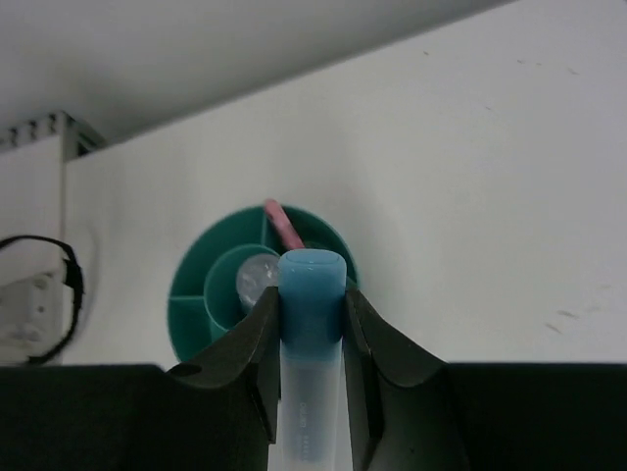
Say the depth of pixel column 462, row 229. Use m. 0.367
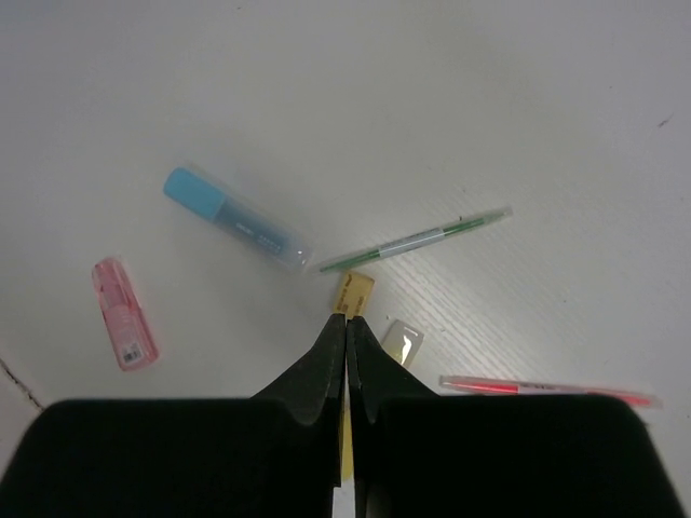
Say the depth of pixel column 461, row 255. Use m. 0.309
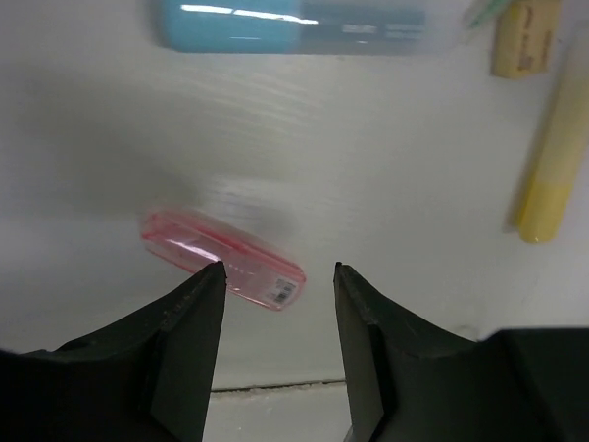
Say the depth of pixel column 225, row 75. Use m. 0.150
